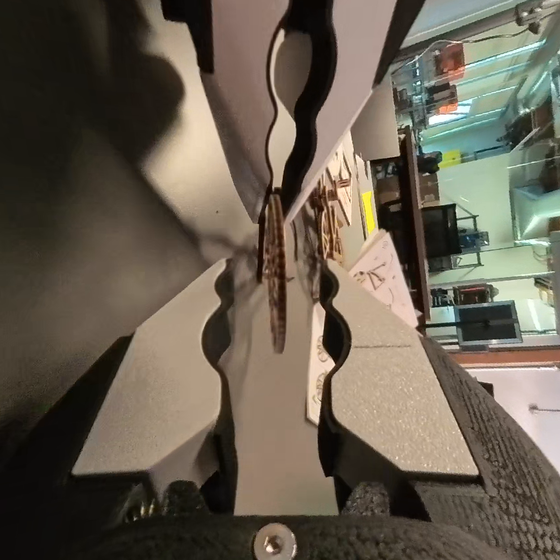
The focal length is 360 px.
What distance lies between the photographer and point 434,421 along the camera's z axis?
0.233 ft

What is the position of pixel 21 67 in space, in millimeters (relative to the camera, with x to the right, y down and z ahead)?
(-68, -55, 97)

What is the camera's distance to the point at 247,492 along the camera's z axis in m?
0.167

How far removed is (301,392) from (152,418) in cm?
18.4

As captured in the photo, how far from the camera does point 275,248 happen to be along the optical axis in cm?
14.6

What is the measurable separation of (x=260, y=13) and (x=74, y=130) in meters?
0.067

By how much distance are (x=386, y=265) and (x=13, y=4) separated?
28.2 cm

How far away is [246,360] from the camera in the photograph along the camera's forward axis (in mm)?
182

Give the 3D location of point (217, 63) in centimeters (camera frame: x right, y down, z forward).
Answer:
(-2.0, -6.9, 11.9)

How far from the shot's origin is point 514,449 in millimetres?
65

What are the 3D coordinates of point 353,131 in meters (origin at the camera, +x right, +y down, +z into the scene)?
(0.123, -0.246, 0.619)

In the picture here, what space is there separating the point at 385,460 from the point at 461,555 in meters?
0.018

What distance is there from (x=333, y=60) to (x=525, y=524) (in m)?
0.139

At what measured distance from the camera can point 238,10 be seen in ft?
0.370

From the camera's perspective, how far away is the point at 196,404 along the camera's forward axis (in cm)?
7.5

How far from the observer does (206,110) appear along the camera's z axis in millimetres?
178

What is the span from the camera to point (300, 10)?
13.8 cm
